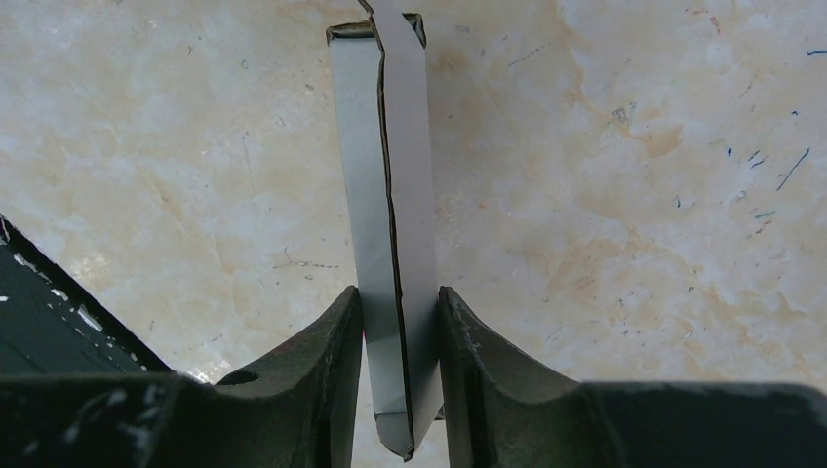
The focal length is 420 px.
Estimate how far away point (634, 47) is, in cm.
19.1
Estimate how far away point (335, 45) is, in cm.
11.1
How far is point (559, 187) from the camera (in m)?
0.21
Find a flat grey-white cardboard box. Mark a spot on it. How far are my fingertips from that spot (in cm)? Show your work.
Where the fingertips would meet: at (402, 295), depth: about 14.9 cm
Flat grey-white cardboard box: at (385, 175), depth: about 11.2 cm
Forward = object depth - fingertip depth = 11.2 - 14.9 = -3.7 cm
Right of the fingertips: about -0.3 cm
Down from the fingertips: about -3.7 cm
Straight-line distance = sqrt(forward^2 + right^2 + down^2) = sqrt((-3.7)^2 + (-0.3)^2 + (-3.7)^2) = 5.2 cm
